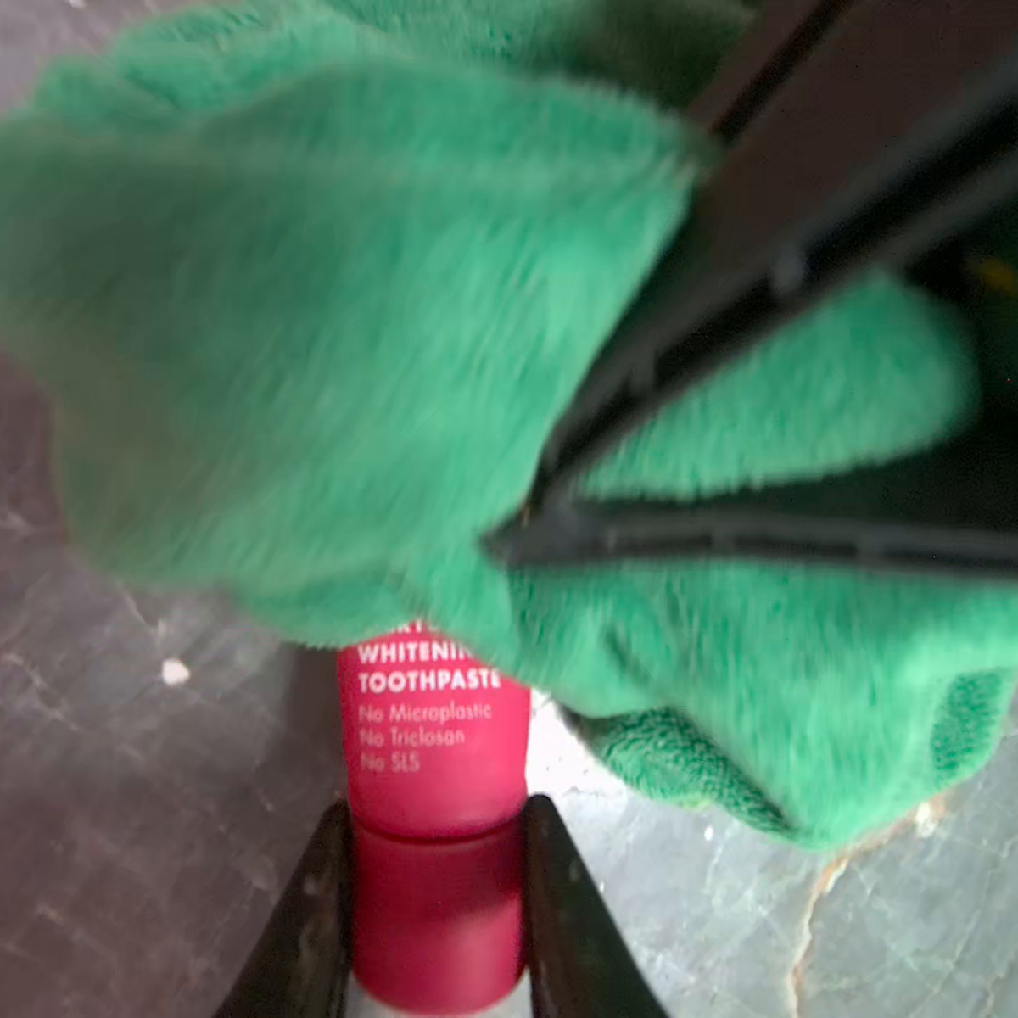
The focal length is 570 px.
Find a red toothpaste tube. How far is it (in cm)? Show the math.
Position in the image: (433, 715)
Edges: (354, 823), (519, 815)
Apparent span = sqrt((519 - 354)^2 + (823 - 815)^2) = 165 px
Actual span: about 2.4 cm
Depth = focal length * actual span / apparent span = 570 * 2.4 / 165 = 8.3 cm
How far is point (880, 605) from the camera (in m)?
0.07
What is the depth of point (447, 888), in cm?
7.9
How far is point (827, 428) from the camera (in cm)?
6.4
